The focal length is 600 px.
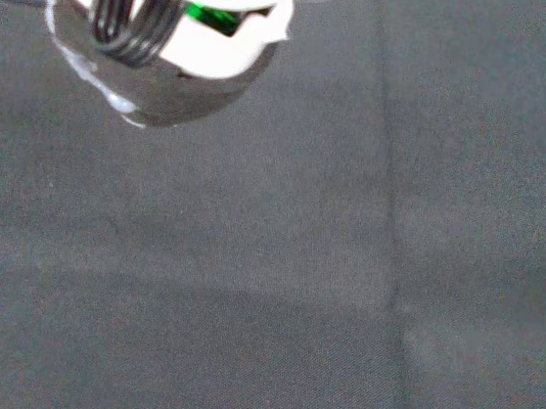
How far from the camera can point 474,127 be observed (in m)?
0.314

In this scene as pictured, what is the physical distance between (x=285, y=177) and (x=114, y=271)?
89mm

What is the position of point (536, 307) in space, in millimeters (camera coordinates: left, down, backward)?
(-115, 45, -266)

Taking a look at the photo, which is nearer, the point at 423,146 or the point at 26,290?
the point at 26,290

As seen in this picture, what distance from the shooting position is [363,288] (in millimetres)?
259

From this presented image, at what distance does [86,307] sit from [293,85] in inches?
6.03

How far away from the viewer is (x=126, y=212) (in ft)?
0.863

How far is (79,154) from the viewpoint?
27.5cm

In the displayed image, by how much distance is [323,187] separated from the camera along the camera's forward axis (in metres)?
0.283

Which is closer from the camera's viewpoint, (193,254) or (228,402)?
(228,402)

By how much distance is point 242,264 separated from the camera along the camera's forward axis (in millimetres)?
258

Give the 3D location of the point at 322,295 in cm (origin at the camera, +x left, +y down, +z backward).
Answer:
(-2.1, 3.9, -25.5)

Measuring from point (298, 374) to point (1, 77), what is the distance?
0.655 feet

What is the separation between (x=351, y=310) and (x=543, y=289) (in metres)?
0.089

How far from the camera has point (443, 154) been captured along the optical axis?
0.303 metres

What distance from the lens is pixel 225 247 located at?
0.261 metres

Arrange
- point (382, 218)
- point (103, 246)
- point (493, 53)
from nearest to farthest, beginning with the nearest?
point (103, 246)
point (382, 218)
point (493, 53)

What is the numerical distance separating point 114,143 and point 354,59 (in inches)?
5.41

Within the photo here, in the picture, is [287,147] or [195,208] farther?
[287,147]

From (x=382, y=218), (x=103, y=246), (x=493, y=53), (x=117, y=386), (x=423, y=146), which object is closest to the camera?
(x=117, y=386)

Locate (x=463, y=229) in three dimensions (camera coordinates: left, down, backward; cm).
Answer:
(-8.9, 1.2, -28.1)

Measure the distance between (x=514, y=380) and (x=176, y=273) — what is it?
0.146 meters

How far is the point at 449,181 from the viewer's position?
0.294 meters
